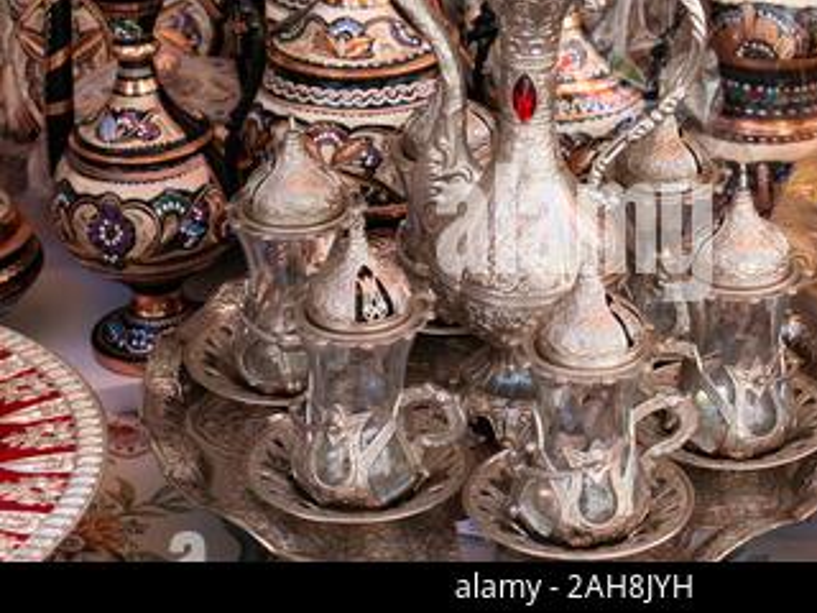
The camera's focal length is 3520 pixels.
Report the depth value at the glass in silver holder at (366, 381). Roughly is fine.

158 centimeters

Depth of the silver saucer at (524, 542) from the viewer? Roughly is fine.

154 centimeters

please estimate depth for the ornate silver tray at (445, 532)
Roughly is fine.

159 centimeters

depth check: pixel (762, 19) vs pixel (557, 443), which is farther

pixel (762, 19)

